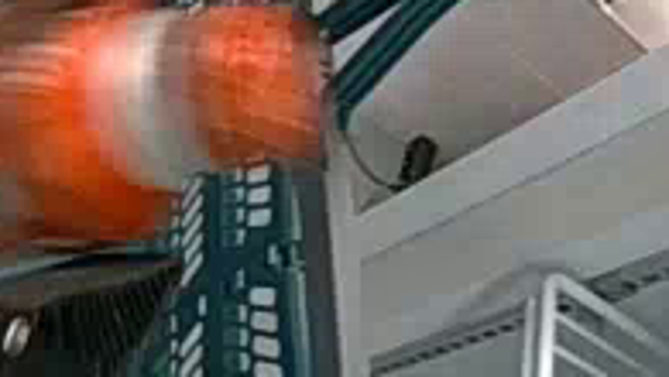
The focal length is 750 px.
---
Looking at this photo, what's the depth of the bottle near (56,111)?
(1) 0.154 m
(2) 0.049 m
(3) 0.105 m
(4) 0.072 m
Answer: 1
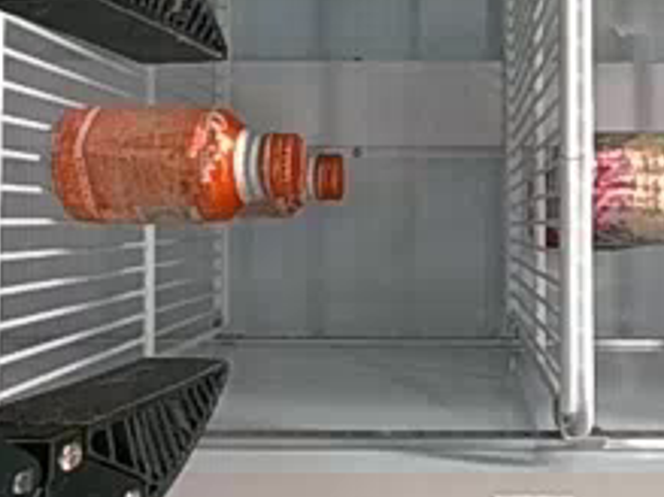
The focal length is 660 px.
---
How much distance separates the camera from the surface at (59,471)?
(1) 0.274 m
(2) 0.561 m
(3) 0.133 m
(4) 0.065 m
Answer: 3
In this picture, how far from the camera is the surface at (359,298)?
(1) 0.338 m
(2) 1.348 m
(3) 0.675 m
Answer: 3
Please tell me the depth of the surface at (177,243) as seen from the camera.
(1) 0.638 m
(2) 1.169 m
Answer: 1
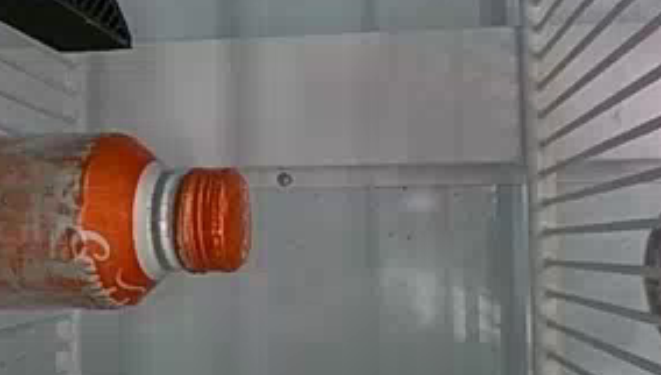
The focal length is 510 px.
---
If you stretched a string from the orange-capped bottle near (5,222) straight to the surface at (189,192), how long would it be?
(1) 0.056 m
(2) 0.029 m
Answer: 1
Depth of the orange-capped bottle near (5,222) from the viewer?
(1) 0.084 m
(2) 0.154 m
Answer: 2
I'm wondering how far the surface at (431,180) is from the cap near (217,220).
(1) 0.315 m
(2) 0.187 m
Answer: 2
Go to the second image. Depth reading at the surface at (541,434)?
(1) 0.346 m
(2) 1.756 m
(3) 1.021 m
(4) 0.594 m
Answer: 1
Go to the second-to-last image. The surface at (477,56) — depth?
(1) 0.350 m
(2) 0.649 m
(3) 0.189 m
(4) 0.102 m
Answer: 2
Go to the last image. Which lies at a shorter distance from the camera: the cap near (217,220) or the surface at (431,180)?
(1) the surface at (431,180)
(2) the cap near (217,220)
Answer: 2
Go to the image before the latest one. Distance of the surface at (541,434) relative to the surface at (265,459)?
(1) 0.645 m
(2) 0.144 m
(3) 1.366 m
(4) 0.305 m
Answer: 2
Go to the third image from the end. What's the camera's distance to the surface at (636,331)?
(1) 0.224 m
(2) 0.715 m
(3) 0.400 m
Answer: 3
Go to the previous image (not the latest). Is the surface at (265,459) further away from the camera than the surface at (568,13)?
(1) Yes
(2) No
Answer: 1
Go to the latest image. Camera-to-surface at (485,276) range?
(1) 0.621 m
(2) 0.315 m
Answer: 2
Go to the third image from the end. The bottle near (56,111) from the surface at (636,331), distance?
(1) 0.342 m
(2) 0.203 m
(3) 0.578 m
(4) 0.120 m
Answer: 1
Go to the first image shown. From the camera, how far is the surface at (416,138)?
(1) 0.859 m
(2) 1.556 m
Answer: 2
